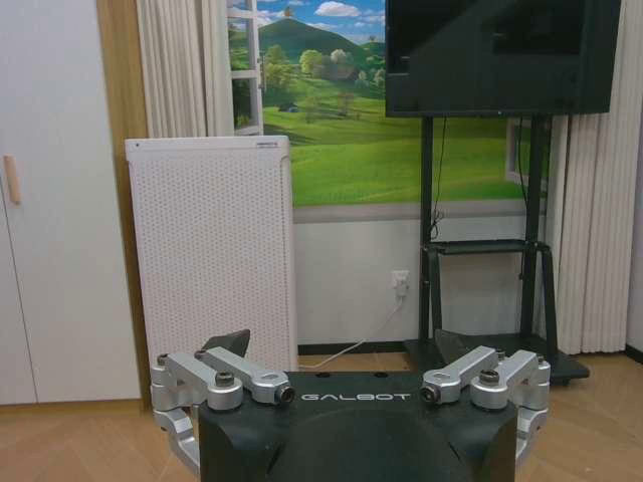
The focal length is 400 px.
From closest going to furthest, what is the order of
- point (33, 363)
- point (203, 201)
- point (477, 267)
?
1. point (203, 201)
2. point (33, 363)
3. point (477, 267)

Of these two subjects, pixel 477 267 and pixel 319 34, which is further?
pixel 477 267

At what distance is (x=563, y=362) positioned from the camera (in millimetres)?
1735

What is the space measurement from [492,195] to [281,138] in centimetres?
115.0

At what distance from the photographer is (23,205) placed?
1.403 m

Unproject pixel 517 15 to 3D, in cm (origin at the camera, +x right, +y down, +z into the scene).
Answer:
(78.5, -93.1, 158.4)

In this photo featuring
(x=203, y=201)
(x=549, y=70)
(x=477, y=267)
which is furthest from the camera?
(x=477, y=267)

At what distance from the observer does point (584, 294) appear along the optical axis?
190.9cm

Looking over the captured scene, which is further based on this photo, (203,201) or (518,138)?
(518,138)

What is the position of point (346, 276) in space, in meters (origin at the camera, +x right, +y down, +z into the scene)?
(0.116, 0.154, 2.013)

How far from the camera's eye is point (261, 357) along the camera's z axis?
1507 millimetres

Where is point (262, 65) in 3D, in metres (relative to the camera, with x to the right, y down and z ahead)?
(-0.279, -0.833, 1.822)

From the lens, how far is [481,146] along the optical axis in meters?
1.911

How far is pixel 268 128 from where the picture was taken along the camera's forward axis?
1.871 m

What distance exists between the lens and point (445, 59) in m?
1.595

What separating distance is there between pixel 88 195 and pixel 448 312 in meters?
1.710

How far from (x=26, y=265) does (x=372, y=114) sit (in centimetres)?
155.3

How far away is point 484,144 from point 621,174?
2.036ft

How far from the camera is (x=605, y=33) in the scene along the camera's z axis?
5.298 feet

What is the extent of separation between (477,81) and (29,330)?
2.017 m

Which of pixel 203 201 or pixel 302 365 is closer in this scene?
pixel 203 201

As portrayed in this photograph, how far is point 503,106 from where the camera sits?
164.6 centimetres

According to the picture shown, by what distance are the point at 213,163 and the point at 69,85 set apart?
0.550 meters
